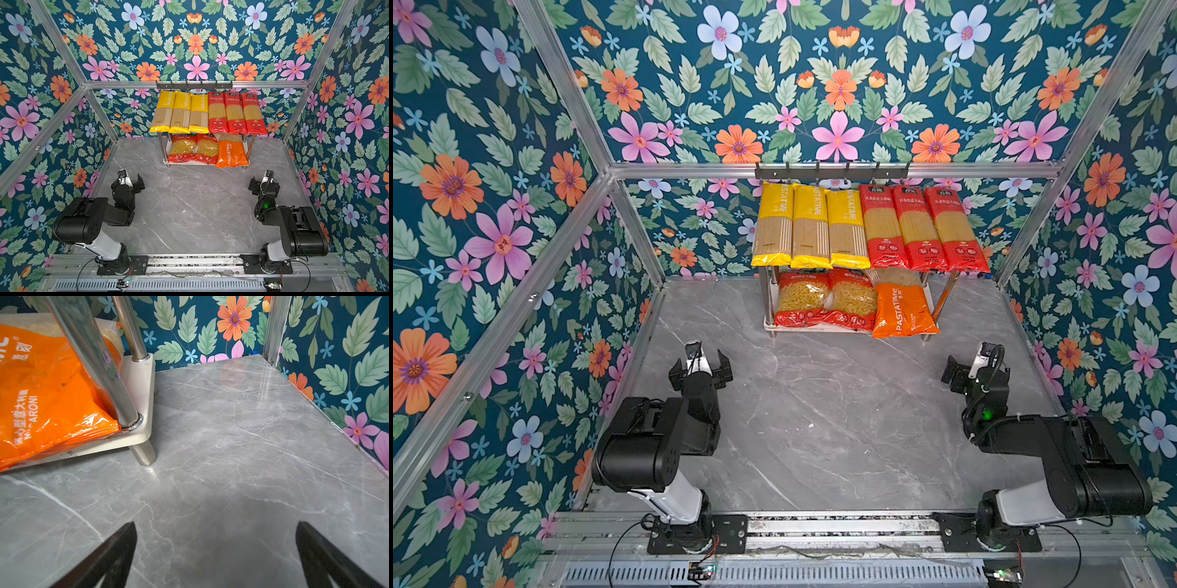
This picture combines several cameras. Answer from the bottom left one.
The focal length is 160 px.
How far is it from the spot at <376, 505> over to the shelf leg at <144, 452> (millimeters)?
Looks like 266mm.
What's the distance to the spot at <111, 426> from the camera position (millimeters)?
The spot at <111, 426> sits about 144mm away.
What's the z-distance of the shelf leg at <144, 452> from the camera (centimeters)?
That's 21.3cm.
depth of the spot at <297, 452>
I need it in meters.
Its depth is about 0.207m.
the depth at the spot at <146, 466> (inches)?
Roughly 9.0in.
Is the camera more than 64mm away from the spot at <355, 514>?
Yes
